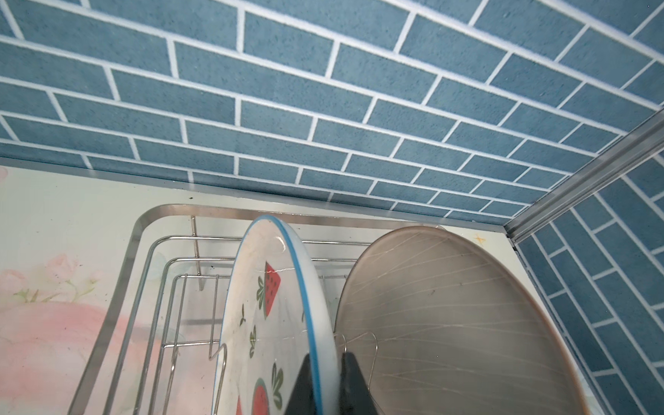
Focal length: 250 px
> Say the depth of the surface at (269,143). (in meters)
Its depth is about 0.346 meters.
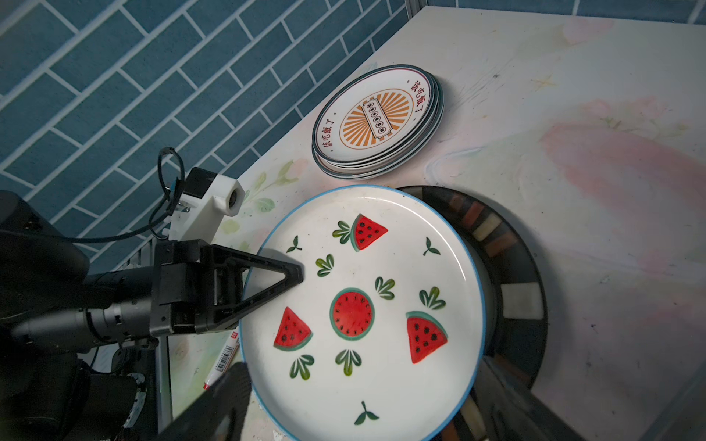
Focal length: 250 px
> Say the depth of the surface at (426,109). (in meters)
Its depth is about 0.310 meters.
